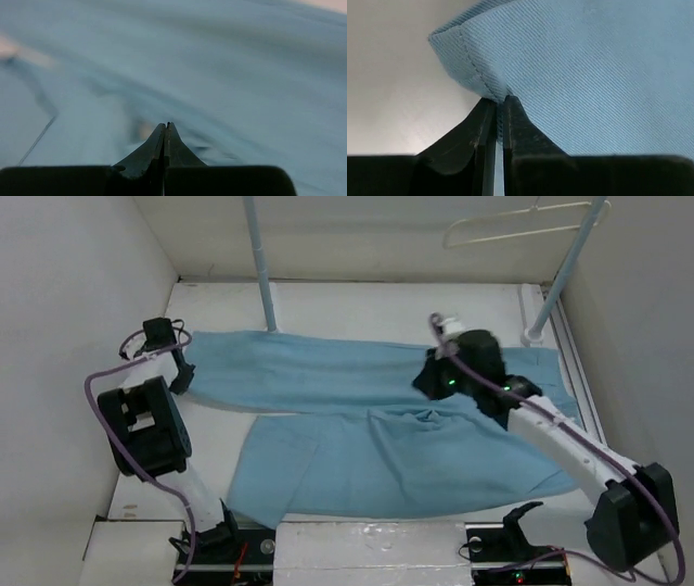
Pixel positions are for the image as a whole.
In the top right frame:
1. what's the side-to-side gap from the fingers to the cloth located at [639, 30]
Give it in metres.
0.073 metres to the right
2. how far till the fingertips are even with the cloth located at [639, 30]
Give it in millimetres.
38 millimetres
